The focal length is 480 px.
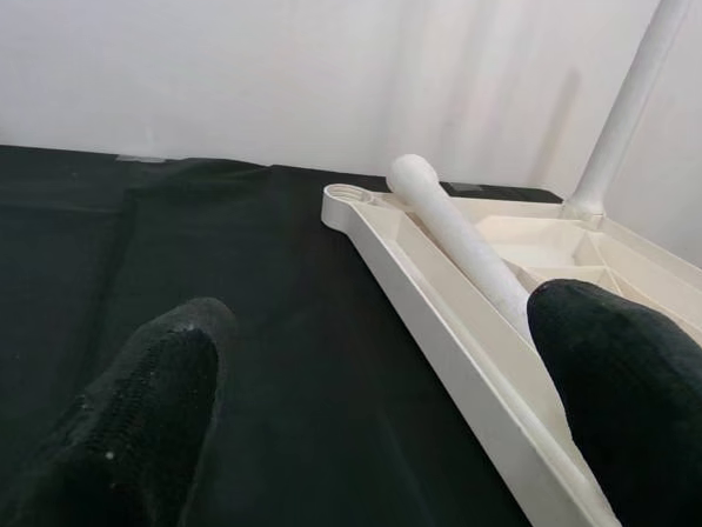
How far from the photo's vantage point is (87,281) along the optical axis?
0.33 meters

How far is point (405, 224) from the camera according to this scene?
44.8 cm

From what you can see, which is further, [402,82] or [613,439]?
[402,82]

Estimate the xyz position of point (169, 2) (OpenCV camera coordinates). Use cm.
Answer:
(-19.8, -28.5, 51.3)

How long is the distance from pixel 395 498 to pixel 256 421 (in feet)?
0.26

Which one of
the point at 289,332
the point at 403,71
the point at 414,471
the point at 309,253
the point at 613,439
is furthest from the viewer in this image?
the point at 403,71

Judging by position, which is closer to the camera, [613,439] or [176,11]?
[613,439]

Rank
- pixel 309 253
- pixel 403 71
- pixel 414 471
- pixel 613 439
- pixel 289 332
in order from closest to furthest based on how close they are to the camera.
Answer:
pixel 613 439, pixel 414 471, pixel 289 332, pixel 309 253, pixel 403 71

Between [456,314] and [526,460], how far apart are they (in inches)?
5.61

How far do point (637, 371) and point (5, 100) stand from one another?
0.63 m

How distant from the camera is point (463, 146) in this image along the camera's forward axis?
2.368 feet

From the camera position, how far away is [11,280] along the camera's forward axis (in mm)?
311

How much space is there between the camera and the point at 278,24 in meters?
0.56

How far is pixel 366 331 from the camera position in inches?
13.06

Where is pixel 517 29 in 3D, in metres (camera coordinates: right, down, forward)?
(0.233, -0.327, 0.657)

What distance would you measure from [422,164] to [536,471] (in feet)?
1.09

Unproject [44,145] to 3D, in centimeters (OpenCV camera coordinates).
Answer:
(-34.9, -13.5, 53.7)

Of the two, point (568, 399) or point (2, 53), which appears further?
point (2, 53)

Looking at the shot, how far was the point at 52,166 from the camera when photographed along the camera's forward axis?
0.49 meters

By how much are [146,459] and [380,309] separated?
30.1cm

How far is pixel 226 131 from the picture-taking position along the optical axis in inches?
23.47

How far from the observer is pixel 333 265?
1.350ft

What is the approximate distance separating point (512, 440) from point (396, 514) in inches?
2.56
